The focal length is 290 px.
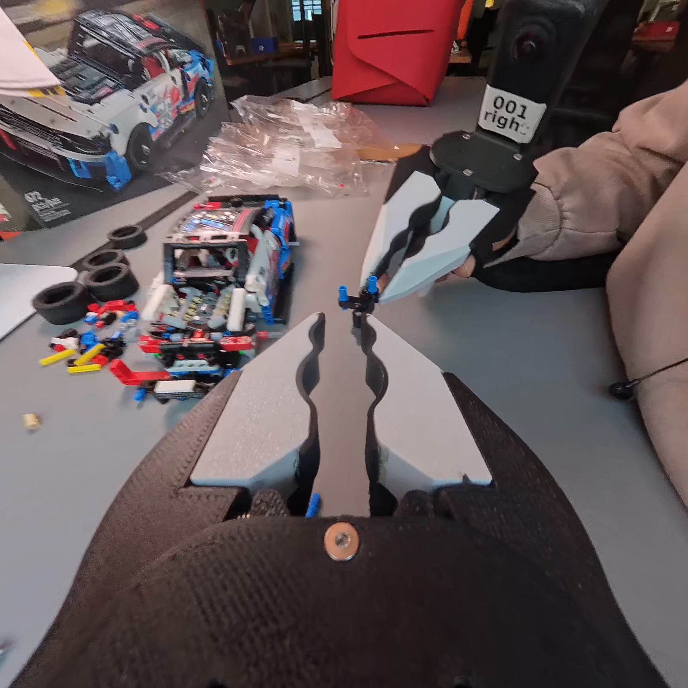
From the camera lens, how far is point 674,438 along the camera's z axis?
17.7 centimetres

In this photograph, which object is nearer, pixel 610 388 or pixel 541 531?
pixel 541 531

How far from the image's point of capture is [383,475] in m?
0.072

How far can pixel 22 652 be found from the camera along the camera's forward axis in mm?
132

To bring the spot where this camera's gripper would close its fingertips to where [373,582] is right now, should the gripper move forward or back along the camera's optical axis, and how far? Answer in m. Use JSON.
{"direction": "back", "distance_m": 0.107}

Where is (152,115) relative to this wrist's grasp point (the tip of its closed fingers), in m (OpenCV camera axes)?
(-0.310, -0.355, 0.314)

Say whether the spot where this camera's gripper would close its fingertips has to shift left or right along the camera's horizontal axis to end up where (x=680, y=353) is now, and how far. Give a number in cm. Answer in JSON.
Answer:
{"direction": "right", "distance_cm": 21.9}

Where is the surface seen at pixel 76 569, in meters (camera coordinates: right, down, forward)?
(-0.141, 0.119, 0.152)

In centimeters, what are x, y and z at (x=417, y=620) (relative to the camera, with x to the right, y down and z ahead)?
(1.1, 4.0, 4.2)

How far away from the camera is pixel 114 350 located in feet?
0.811

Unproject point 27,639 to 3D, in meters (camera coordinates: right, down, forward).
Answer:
(-0.148, 0.138, 0.134)

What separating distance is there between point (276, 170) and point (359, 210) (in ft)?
0.490

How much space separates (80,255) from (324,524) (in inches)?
19.02

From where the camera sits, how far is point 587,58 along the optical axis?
271.7cm

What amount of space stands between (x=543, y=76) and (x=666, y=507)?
25.6 cm

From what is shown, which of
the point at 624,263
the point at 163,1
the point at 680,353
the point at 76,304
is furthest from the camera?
the point at 163,1

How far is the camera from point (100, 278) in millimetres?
309

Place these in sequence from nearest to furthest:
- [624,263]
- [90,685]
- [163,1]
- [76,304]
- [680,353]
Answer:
1. [90,685]
2. [680,353]
3. [624,263]
4. [76,304]
5. [163,1]

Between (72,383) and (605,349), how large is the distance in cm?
44.3

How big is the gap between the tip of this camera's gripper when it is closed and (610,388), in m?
0.204

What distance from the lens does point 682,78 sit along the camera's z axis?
1.590 m

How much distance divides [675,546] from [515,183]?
227mm

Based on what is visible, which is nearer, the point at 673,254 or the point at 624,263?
the point at 673,254

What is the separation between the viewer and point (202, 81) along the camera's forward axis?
0.508m

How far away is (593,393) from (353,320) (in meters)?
0.193

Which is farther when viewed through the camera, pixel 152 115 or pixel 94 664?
pixel 152 115

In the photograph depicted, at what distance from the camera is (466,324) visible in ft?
0.886
